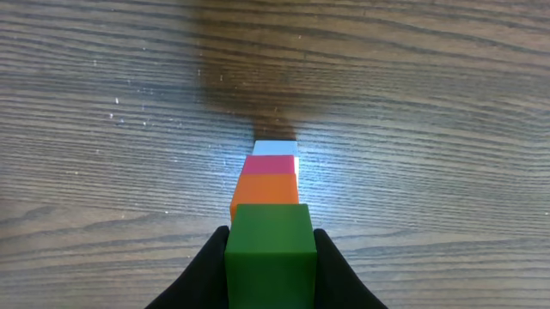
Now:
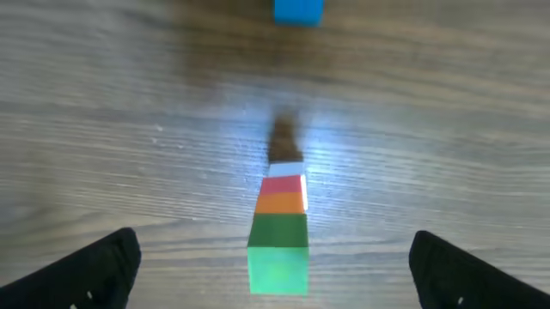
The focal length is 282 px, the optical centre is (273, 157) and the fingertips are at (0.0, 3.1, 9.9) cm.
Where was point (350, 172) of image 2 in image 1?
[351, 152]
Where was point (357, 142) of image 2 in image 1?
[360, 114]
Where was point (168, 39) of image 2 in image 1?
out of view
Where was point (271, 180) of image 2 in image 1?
[256, 160]
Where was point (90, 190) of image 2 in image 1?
[35, 180]
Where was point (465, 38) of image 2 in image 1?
out of view
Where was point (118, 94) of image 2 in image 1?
[59, 55]
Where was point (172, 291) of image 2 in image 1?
[145, 297]
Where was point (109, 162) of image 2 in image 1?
[55, 144]
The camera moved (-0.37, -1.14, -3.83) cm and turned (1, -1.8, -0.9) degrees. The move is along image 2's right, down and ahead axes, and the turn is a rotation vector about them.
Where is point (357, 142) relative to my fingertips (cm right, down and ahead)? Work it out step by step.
Same point in image 1: (360, 114)
Lens distortion: small
Corrected for the turn = (360, 114) rotated by (-1, 1.8, 0.9) degrees = (370, 120)
Shift in y = 120 - 142 = -22 px
Pixels from centre = 120 - 157 = -37 px
Depth = (focal length × move down - pixels from centre × move ahead) / shift = (282 × (-1.14) - (-37) × (-3.83)) / (-22) = (-321.48 - 141.71) / (-22) = -463.19 / (-22) = 21.1 cm
Right of the camera = (x - centre x) × depth / focal length = (357 - 273) × 21.1 / 282 = 6.3 cm
Down from the camera = (y - centre y) × depth / focal length = (142 - 157) × 21.1 / 282 = -1.1 cm
From the fingertips = (right, down, depth) - fingertips = (6.3, -1.1, 21.1) - (0.0, 3.1, 9.9) = (6.3, -4.2, 11.2) cm
Between the fingers? no
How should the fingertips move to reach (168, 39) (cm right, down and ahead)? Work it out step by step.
Same point in image 1: out of view, so can't triangulate
Depth by eye ≈ 18.8 cm
Right of the camera = (x - centre x) × depth / focal length = (168 - 273) × 18.8 / 282 = -7.0 cm
Down from the camera = (y - centre y) × depth / focal length = (39 - 157) × 18.8 / 282 = -7.9 cm
From the fingertips = (right, down, depth) - fingertips = (-7.0, -7.9, 18.8) - (0.0, 3.1, 9.9) = (-7.0, -11.0, 8.9) cm
Between the fingers? no
